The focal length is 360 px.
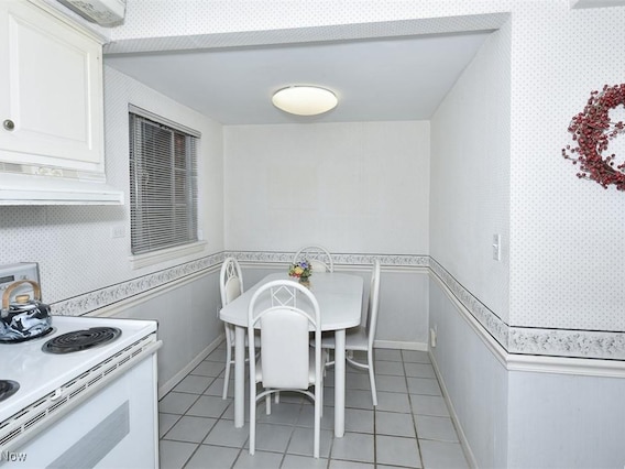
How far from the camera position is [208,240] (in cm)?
356

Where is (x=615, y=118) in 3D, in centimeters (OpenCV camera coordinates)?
(116, -44, 138)

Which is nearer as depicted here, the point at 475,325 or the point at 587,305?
the point at 587,305

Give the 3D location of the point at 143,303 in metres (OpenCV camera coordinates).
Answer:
(-1.17, 0.48, 2.54)

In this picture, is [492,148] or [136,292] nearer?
[492,148]

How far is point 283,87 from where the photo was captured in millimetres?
2612

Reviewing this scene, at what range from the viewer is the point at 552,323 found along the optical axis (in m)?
1.46

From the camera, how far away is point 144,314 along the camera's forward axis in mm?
2548

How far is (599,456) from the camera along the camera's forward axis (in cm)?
144

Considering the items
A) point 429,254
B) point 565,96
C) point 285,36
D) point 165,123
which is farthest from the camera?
point 429,254

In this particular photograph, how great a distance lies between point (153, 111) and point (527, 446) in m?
2.98

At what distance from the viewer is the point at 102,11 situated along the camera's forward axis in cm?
156

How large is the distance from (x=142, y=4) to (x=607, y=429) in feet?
8.95

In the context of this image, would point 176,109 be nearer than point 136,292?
No

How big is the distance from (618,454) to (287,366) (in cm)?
146

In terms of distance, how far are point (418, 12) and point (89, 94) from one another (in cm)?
145

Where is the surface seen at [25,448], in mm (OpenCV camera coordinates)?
(-782, 584, 1006)

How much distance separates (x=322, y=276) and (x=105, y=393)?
2.15 meters

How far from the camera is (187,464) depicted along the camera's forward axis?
1.99 metres

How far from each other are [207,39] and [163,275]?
175 centimetres

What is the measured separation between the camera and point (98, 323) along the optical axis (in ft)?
5.26

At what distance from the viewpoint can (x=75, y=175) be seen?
5.07 ft

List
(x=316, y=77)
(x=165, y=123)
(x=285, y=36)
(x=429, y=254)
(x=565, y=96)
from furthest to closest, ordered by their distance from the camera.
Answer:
(x=429, y=254) → (x=165, y=123) → (x=316, y=77) → (x=285, y=36) → (x=565, y=96)
